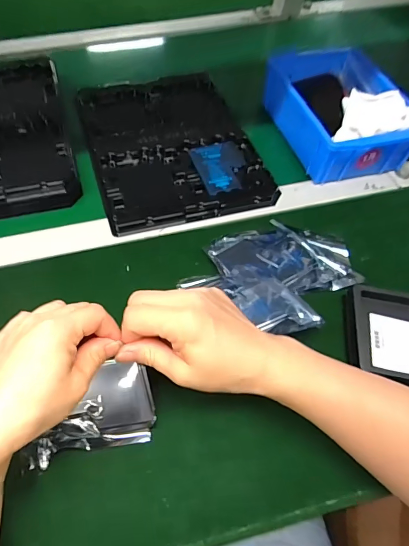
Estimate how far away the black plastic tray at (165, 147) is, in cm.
51.9
